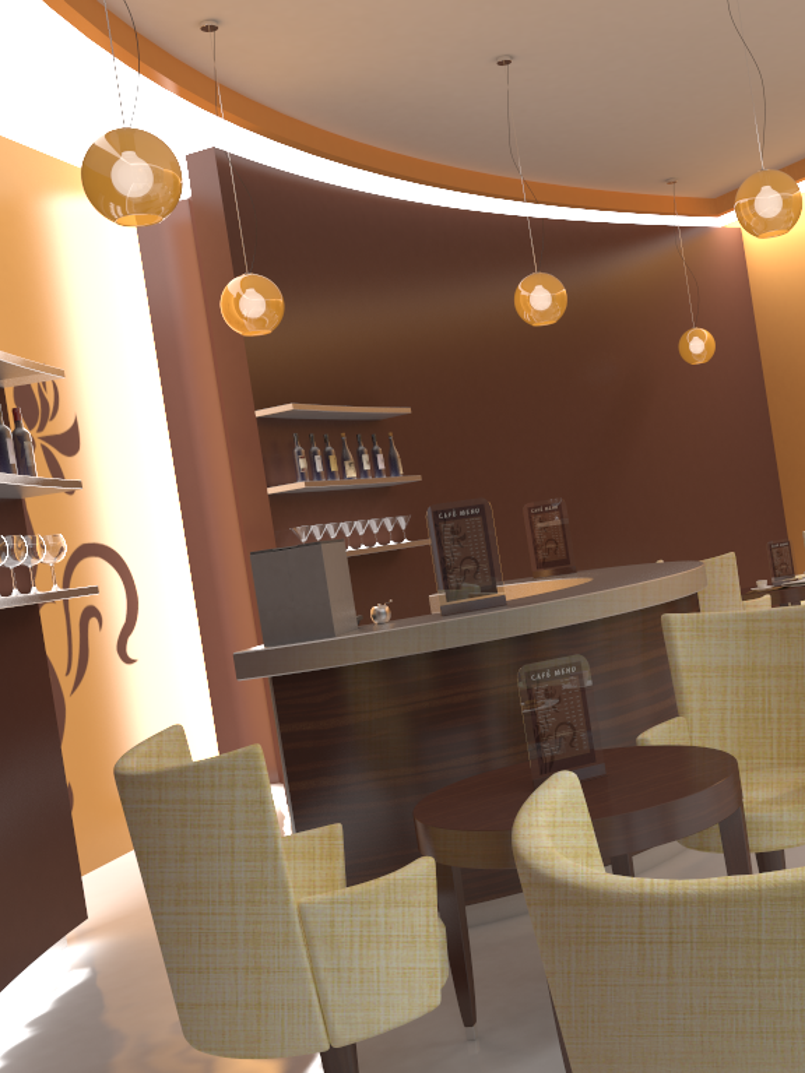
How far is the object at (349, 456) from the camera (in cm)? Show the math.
Endpoints: (343, 433), (351, 479)
True span ≈ 29.0 cm
Span in the image = sqrt((351 - 343)^2 + (479 - 433)^2) = 47 px
Focal length ≈ 1240 px
Distance = focal length * true span / span in the image = 1240 * 29.0 / 47 = 765.1 cm
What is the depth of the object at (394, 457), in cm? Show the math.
Endpoints: (391, 432), (397, 476)
True span ≈ 29.0 cm
Span in the image = sqrt((397 - 391)^2 + (476 - 432)^2) = 44 px
Distance = focal length * true span / span in the image = 1240 * 29.0 / 44 = 817.3 cm
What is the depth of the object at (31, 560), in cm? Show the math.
Endpoints: (31, 534), (36, 593)
True span ≈ 22.2 cm
Span in the image = sqrt((36 - 31)^2 + (593 - 534)^2) = 59 px
Distance = focal length * true span / span in the image = 1240 * 22.2 / 59 = 466.6 cm
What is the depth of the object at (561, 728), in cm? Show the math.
Endpoints: (563, 657), (582, 779)
True span ≈ 33.2 cm
Span in the image = sqrt((582 - 563)^2 + (779 - 657)^2) = 123 px
Distance = focal length * true span / span in the image = 1240 * 33.2 / 123 = 334.7 cm
